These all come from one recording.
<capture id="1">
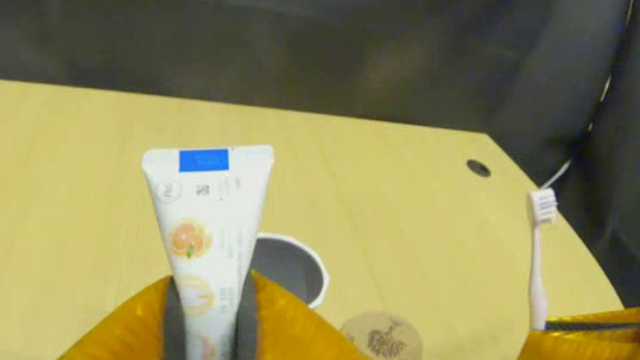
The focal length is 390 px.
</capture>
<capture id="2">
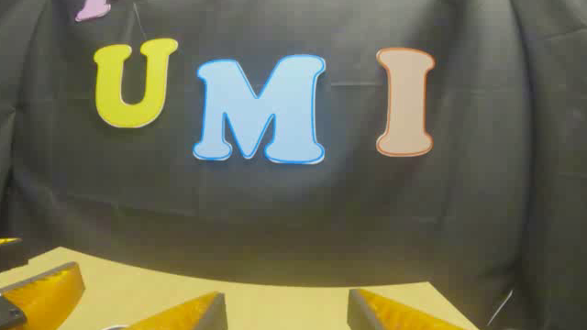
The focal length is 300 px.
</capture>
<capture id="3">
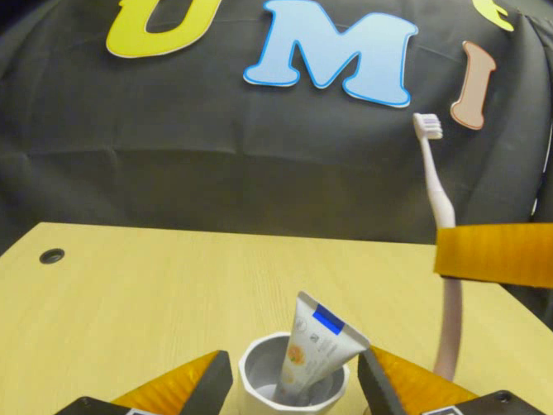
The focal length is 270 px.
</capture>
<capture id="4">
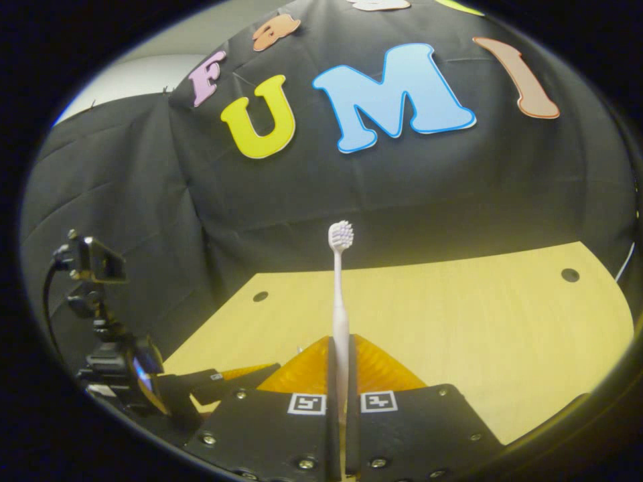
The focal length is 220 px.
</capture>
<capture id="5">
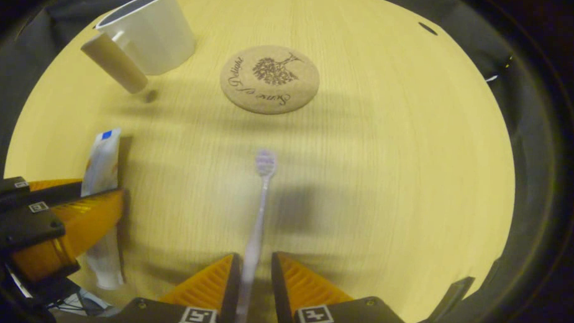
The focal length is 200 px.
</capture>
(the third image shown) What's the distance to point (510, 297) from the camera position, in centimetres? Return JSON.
{"result_cm": 42.5}
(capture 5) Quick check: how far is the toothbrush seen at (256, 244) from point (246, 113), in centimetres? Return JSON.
{"result_cm": 13.0}
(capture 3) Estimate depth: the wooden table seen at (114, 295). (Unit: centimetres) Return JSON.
{"result_cm": 30.1}
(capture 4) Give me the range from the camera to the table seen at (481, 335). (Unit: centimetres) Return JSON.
{"result_cm": 27.1}
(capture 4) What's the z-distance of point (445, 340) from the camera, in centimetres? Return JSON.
{"result_cm": 30.0}
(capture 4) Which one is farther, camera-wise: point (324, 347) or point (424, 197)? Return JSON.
{"result": "point (424, 197)"}
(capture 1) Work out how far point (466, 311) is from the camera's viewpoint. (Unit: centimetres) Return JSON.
{"result_cm": 40.9}
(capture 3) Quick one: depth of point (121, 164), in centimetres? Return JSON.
{"result_cm": 55.7}
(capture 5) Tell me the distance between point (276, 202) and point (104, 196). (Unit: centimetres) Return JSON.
{"result_cm": 14.8}
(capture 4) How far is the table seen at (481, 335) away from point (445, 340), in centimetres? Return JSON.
{"result_cm": 7.1}
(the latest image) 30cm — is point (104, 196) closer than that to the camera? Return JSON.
{"result": true}
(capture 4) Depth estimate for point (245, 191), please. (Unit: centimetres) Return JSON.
{"result_cm": 76.8}
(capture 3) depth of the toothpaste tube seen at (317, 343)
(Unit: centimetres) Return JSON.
{"result_cm": 11.6}
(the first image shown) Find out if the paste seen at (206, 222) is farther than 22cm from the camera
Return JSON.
{"result": false}
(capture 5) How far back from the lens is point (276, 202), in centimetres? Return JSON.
{"result_cm": 16.0}
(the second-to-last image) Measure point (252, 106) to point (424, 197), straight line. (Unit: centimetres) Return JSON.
{"result_cm": 66.8}
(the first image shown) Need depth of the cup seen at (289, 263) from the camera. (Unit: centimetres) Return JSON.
{"result_cm": 29.5}
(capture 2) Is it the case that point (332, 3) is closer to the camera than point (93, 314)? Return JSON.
{"result": false}
